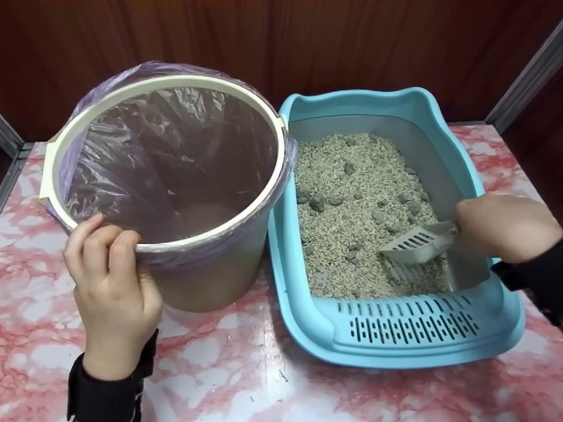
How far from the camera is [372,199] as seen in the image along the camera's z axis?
60.7cm

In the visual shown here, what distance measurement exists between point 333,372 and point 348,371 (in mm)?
23

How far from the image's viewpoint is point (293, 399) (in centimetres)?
44.7

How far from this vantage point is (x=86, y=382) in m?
0.256

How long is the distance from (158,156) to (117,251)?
0.249 metres

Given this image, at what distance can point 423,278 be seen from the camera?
0.563m

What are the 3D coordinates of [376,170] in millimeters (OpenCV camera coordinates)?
(191, -83, 662)

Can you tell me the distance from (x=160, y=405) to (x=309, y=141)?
55.7cm

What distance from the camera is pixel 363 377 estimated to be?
18.66 inches

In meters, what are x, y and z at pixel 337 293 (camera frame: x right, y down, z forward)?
(0.093, 0.138, 0.536)

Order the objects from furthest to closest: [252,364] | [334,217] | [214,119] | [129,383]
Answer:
[334,217], [252,364], [214,119], [129,383]

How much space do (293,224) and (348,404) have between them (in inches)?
10.50

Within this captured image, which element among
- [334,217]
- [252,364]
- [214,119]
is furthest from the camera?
[334,217]

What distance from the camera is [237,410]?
433mm

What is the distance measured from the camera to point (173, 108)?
41.0cm

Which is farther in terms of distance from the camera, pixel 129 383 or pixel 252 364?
pixel 252 364

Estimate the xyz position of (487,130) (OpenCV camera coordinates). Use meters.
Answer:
(0.473, -0.187, 0.785)

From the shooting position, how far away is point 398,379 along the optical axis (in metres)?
0.476

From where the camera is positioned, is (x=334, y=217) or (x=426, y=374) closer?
(x=426, y=374)

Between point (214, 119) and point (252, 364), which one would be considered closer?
point (214, 119)

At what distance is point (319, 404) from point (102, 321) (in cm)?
33.8

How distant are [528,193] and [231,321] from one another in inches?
25.28

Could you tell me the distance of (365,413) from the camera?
448 millimetres
